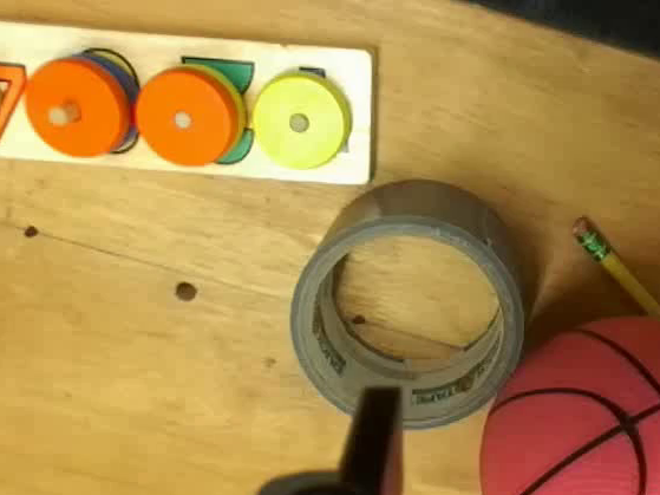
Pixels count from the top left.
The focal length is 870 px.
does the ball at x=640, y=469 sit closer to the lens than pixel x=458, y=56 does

yes

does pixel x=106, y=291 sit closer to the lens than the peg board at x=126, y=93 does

no

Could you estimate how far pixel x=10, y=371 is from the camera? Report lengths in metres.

0.432 metres

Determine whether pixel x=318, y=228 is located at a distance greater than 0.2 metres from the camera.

yes

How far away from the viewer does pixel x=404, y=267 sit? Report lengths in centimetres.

37.4 centimetres

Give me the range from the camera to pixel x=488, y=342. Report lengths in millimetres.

363 millimetres

